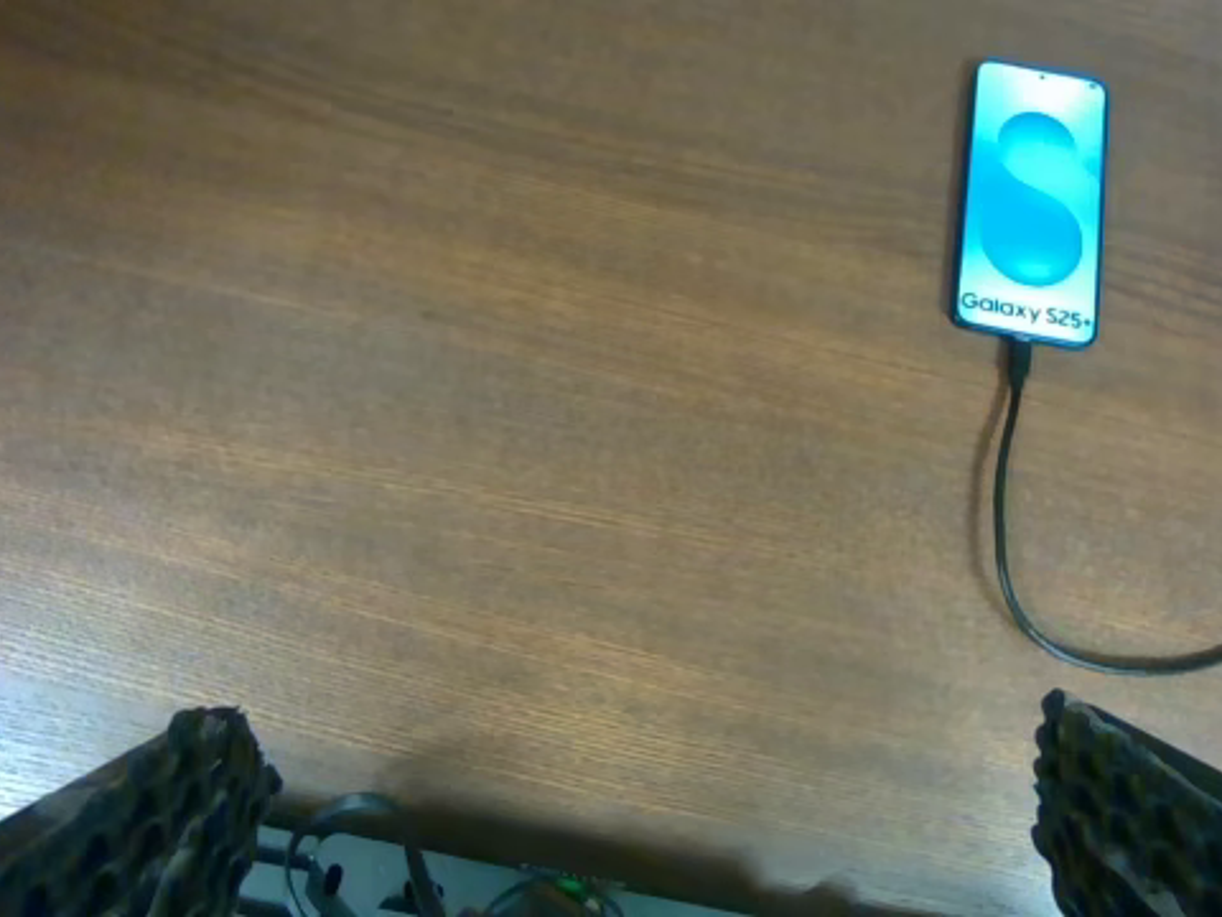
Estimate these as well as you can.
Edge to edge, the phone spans 0.075m.
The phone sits 0.440m from the camera.
